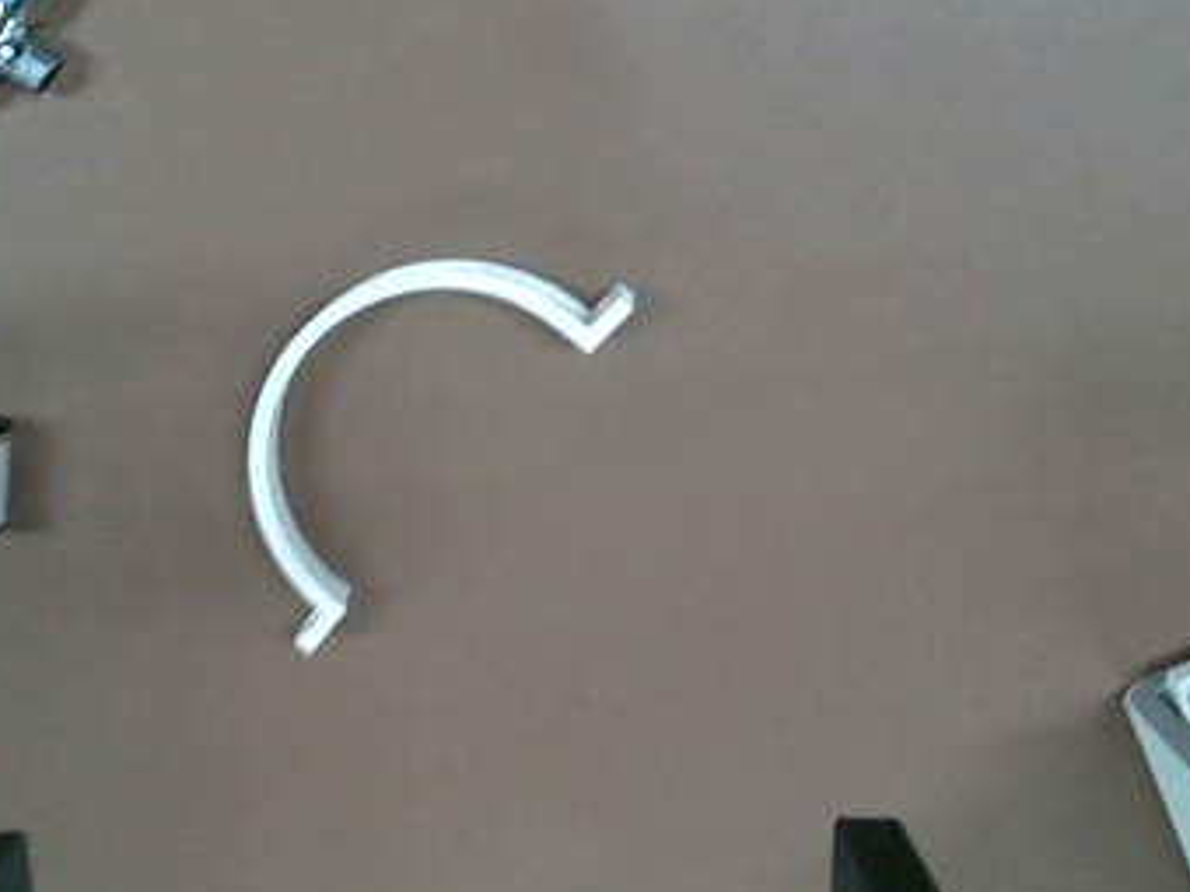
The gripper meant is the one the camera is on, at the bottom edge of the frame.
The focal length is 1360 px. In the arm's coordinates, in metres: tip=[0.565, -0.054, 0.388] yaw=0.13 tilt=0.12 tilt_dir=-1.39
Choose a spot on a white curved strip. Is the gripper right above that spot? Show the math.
White curved strip: at (540, 299)
Going straight down, the gripper lands at: (492, 296)
Offset right in the image: about 0.020 m
Offset up in the image: about -0.001 m
Image right, in the arm's axes = (cos(yaw), sin(yaw)) = (cos(0.13), sin(0.13)) = (0.992, 0.130)
Image up, in the arm's axes = (-sin(yaw), cos(yaw)) = (-0.130, 0.992)
Move = offset right * image right + offset up * image up = 0.020 * (0.992, 0.130) + (-0.001) * (-0.130, 0.992) = (0.020, 0.002) m
Goal = tip + move = (0.565, -0.054) + (0.020, 0.002) = (0.585, -0.052) m
Distance to move = sqrt(0.020^2 + 0.002^2) = 0.02010 m
Lined up (within 0.02 m)? 0.02010 >= 0.02, so no
